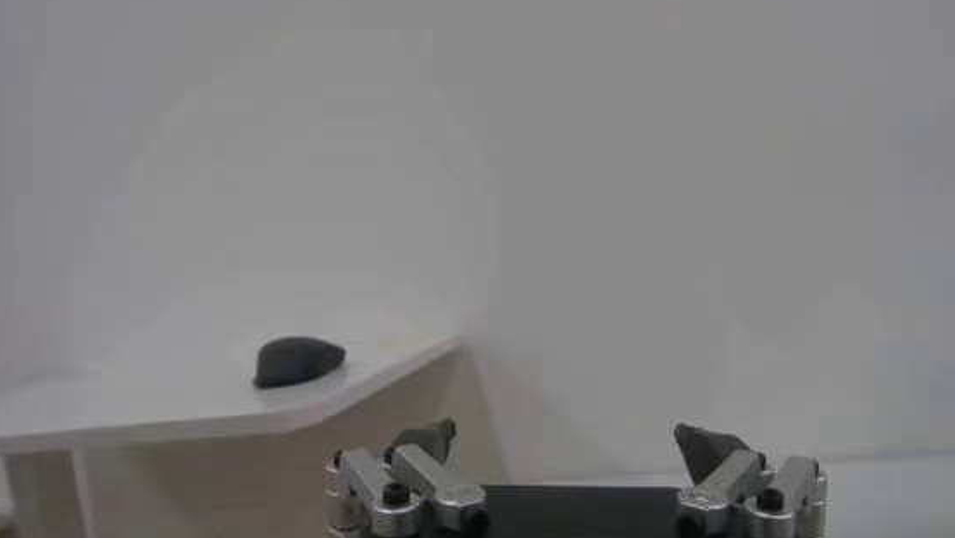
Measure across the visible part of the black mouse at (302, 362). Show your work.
Actual span ≈ 7.8 cm
Edge pixels: (257, 362), (342, 362)
Span in the image = 342 - 257 = 85 px
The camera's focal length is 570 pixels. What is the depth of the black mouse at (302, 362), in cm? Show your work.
Distance from the camera = focal length × actual span / span in the image = 570 × 7.8 / 85 = 52.3 cm
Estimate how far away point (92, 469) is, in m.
0.861
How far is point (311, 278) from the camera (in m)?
0.756
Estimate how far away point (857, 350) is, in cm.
65.7
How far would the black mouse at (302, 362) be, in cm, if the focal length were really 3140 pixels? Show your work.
Distance from the camera = focal length × actual span / span in the image = 3140 × 7.8 / 85 = 288.1 cm
